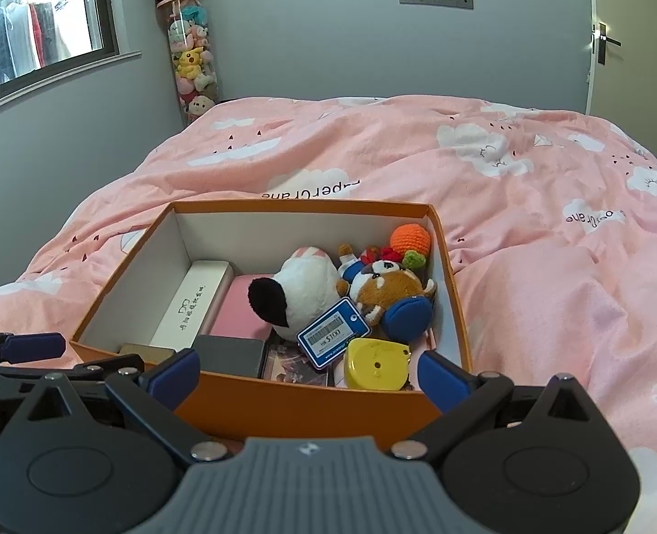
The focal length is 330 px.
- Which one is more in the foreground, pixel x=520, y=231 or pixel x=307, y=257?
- Pixel x=307, y=257 is closer.
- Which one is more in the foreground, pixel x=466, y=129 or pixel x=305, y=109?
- Pixel x=466, y=129 is closer.
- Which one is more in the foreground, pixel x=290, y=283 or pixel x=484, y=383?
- Pixel x=484, y=383 is closer.
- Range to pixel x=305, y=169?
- Approximately 58.3 centimeters.
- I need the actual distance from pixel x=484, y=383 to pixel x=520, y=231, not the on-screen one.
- About 44.0 centimeters apart.
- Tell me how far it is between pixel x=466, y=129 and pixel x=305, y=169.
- Somewhere around 34.3 centimeters.
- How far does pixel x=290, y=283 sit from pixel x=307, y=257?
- About 4.5 centimeters, straight-line.
